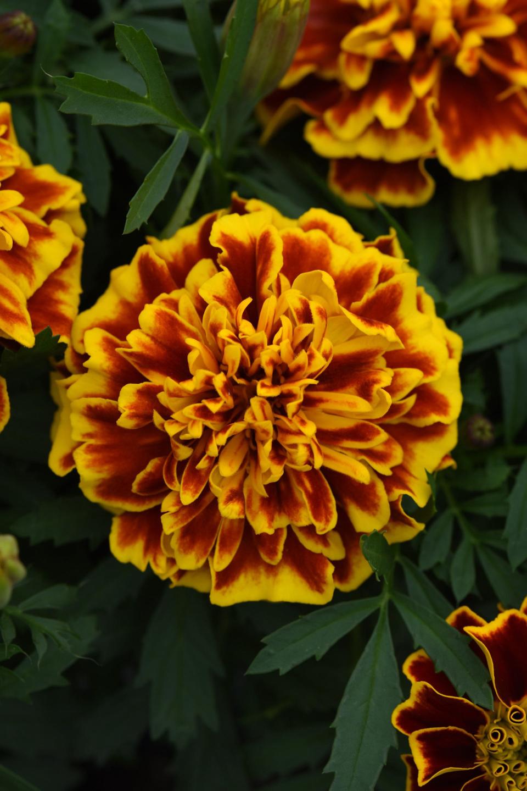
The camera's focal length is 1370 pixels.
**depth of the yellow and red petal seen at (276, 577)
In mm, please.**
Roughly 176 mm.

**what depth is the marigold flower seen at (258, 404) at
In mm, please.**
Roughly 170 mm.

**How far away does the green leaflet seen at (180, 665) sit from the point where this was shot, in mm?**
Roughly 205 mm.

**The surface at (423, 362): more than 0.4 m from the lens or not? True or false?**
False.

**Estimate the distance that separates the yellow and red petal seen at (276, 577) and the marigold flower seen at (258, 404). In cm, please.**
Roughly 2 cm.

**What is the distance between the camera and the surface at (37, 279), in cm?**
Roughly 18 cm.

